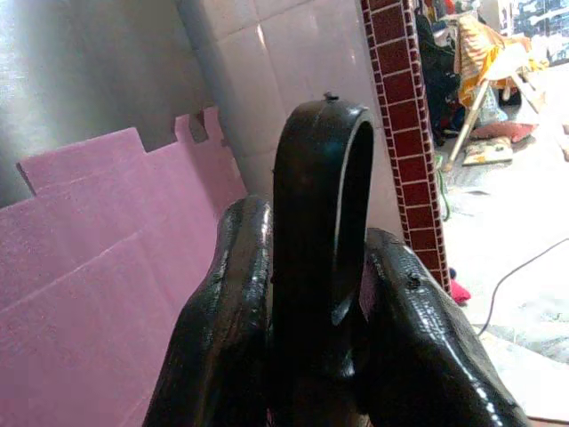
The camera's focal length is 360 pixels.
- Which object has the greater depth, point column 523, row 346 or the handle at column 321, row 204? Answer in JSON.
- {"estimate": "point column 523, row 346"}
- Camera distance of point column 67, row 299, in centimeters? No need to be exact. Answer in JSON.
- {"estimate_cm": 36}
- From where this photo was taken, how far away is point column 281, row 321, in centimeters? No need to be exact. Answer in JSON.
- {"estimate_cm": 6}
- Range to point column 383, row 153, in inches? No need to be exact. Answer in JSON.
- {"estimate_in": 27}
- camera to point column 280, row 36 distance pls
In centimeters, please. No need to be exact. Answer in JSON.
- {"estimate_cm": 66}
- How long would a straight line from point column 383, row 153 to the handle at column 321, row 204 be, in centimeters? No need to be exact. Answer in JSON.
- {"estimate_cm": 67}
